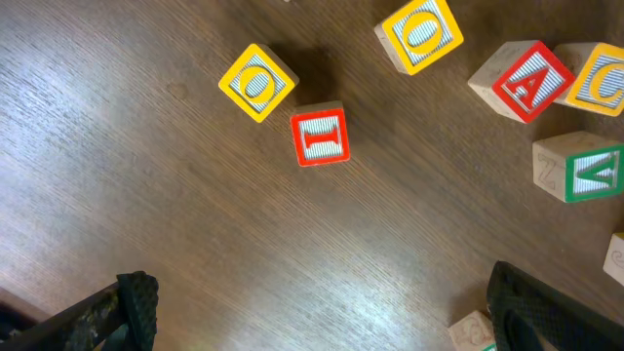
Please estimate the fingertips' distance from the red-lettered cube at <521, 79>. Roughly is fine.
0.15 m, roughly.

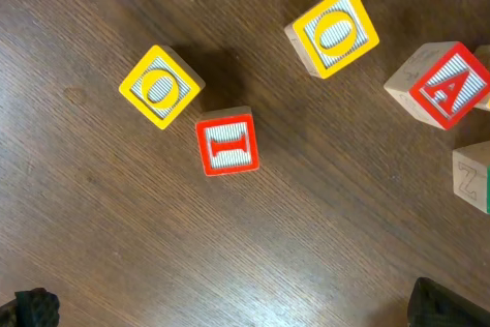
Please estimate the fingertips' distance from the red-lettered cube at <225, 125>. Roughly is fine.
0.10 m, roughly.

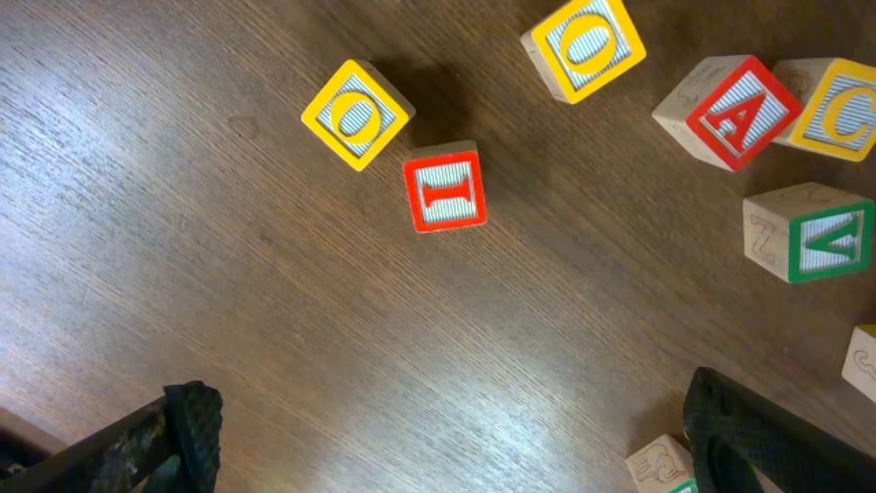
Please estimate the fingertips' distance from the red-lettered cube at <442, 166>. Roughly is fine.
0.10 m, roughly.

